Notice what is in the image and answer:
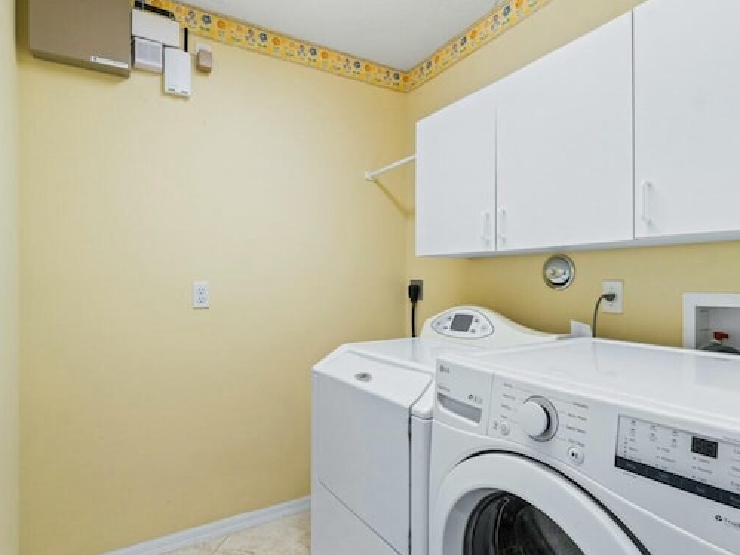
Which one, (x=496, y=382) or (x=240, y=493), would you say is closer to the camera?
(x=496, y=382)

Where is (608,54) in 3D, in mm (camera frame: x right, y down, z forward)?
(681, -639, 1238)

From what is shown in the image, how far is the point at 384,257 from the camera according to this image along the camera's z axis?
2543 millimetres

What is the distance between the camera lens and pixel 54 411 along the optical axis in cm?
165

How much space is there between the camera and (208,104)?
1981 mm

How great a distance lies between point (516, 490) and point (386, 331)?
1736 mm

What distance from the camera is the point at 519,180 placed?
4.89ft

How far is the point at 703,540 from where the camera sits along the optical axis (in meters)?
0.59

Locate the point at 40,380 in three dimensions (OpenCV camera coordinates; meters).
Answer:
(-1.33, 0.41, 1.62)

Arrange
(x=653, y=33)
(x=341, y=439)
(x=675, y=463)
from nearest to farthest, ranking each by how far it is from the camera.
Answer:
(x=675, y=463) → (x=653, y=33) → (x=341, y=439)

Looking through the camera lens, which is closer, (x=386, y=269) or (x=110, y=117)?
(x=110, y=117)

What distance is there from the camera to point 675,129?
109 cm

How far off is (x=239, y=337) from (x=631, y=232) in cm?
167

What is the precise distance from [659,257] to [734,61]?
0.63 meters

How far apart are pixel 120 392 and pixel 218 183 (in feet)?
3.44

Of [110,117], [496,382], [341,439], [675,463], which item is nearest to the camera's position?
[675,463]

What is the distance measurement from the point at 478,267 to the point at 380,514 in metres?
1.29

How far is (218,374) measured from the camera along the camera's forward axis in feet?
6.55

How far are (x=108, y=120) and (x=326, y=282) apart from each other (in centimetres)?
126

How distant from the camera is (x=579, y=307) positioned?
66.6 inches

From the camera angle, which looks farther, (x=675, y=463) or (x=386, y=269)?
(x=386, y=269)

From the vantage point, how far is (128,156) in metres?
1.80

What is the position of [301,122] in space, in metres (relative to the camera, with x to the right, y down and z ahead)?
(-0.37, -0.83, 2.25)
